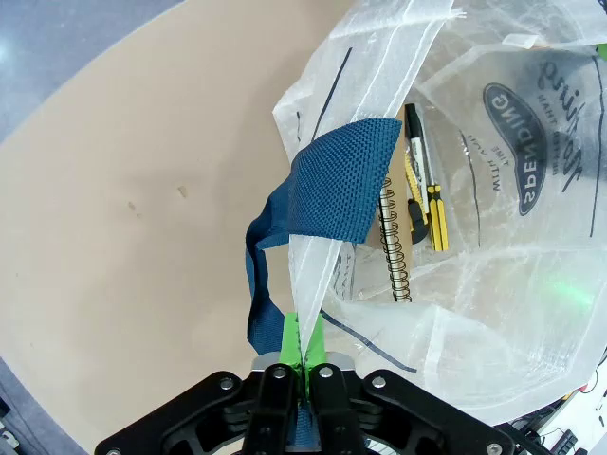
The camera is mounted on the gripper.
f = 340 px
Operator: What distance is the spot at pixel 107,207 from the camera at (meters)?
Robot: 0.336
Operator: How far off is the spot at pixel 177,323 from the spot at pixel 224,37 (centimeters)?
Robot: 32.5
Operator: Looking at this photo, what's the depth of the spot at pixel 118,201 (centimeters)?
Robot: 33.7
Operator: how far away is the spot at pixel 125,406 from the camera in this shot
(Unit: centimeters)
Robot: 37.5
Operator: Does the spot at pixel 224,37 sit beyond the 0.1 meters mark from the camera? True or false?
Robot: True
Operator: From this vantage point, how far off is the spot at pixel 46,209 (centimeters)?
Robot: 32.3
